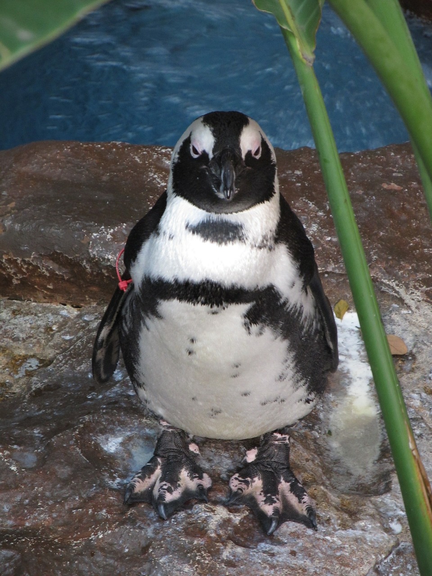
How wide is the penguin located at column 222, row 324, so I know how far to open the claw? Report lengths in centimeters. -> 27.3
